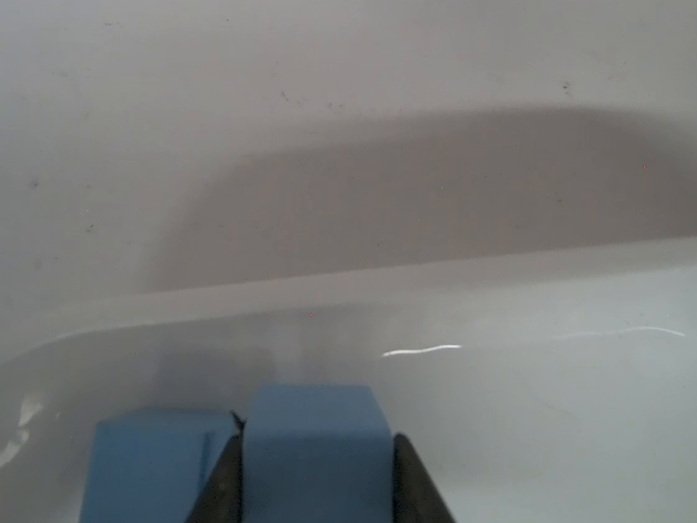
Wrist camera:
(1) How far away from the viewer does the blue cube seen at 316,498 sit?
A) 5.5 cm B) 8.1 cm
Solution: B) 8.1 cm
